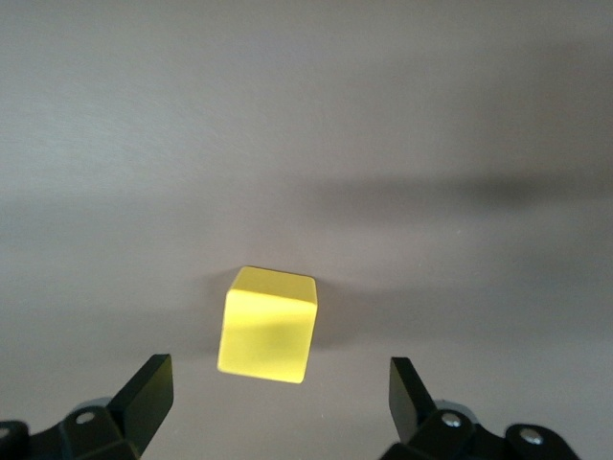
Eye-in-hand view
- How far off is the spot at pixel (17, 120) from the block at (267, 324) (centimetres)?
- Approximately 19.7 cm.
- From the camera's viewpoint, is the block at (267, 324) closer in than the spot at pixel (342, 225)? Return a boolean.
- True
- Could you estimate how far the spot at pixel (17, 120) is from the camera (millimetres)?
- Approximately 225 mm.
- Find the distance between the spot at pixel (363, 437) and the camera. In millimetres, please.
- Approximately 273 mm.
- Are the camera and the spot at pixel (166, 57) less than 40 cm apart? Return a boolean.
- True
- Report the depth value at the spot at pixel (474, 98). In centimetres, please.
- Approximately 23.0 cm.
